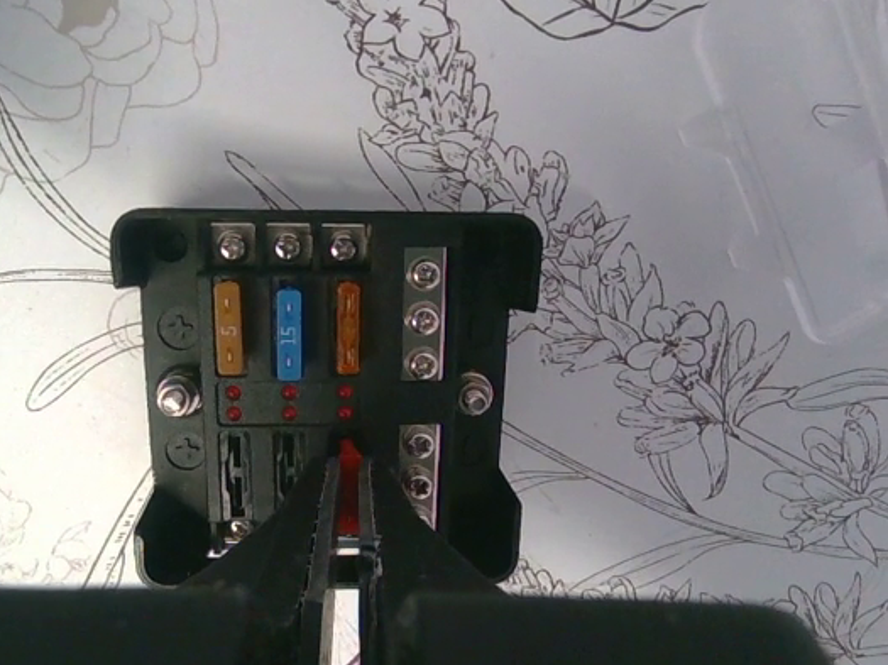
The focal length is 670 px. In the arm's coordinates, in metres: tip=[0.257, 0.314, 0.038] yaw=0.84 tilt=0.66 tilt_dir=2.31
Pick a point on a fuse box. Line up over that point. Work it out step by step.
Fuse box: at (317, 364)
Going straight down, the gripper lands at: (326, 434)
Error right in the image ≈ -0.003 m
Error up in the image ≈ 0.024 m
Image right, in the arm's axes = (cos(yaw), sin(yaw)) = (cos(0.84), sin(0.84)) = (0.667, 0.745)
Image up, in the arm's axes = (-sin(yaw), cos(yaw)) = (-0.745, 0.667)
Move = error right × image right + error up × image up = -0.003 × (0.667, 0.745) + 0.024 × (-0.745, 0.667) = (-0.020, 0.014) m
Goal = tip + move = (0.257, 0.314) + (-0.020, 0.014) = (0.237, 0.328) m
Length of the move = √((-0.020)² + 0.014²) = 0.024 m
Already lined up (within 0.02 m)? 0.024 ≥ 0.02, so no
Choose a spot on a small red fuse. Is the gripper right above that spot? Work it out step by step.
Small red fuse: at (352, 500)
Going straight down, the gripper lands at: (326, 434)
Error right in the image ≈ 0.003 m
Error up in the image ≈ 0.008 m (measured parallel to the ground, though from here the point appears below the landing spot)
Image right, in the arm's axes = (cos(yaw), sin(yaw)) = (cos(0.84), sin(0.84)) = (0.667, 0.745)
Image up, in the arm's axes = (-sin(yaw), cos(yaw)) = (-0.745, 0.667)
Move = error right × image right + error up × image up = 0.003 × (0.667, 0.745) + 0.008 × (-0.745, 0.667) = (-0.004, 0.008) m
Goal = tip + move = (0.257, 0.314) + (-0.004, 0.008) = (0.253, 0.322) m
Length of the move = √((-0.004)² + 0.008²) = 0.009 m
Lined up (within 0.02 m)? 0.009 < 0.02, so yes
